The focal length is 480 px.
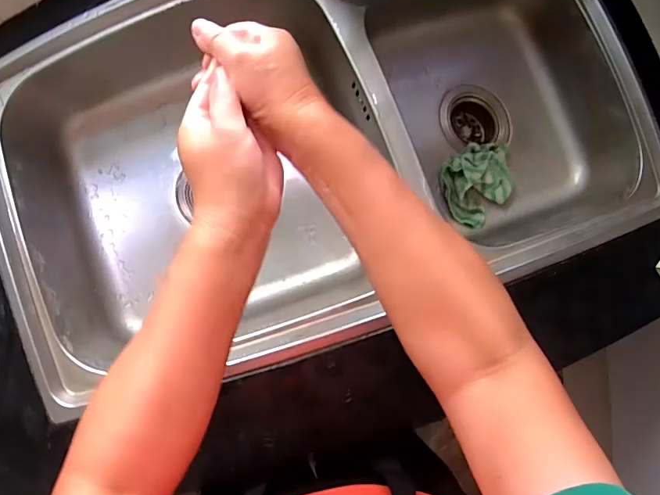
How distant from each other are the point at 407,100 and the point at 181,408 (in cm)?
51.8

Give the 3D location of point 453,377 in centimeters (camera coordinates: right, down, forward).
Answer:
(8.0, 7.8, 29.0)

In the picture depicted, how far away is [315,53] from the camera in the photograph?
0.595 m

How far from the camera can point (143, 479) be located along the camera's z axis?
251 millimetres

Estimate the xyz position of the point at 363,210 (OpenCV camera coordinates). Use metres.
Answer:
(0.022, -0.023, 0.306)

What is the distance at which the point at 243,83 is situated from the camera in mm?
302

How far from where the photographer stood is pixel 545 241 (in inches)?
20.47

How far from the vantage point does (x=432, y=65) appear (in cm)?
64.1

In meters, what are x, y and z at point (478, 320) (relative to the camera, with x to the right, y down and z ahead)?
(0.091, 0.040, 0.278)

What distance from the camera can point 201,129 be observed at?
0.302 meters

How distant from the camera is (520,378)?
0.257 meters

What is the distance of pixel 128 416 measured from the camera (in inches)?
10.06

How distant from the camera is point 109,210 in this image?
0.632 meters
